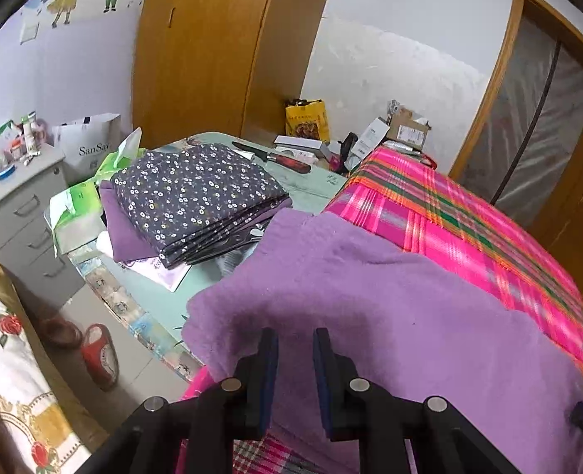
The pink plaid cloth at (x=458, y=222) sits 35.7 cm from the camera.
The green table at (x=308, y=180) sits 60.7 cm from the camera.
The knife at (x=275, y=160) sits 65.1 cm from the camera.
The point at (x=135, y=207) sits 31.1 cm from the camera.
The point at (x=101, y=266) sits 29.6 cm from the camera.
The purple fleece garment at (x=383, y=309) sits 16.5 cm from the camera.
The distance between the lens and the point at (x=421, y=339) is 15.4 cm.
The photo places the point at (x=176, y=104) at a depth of 97.2 cm.
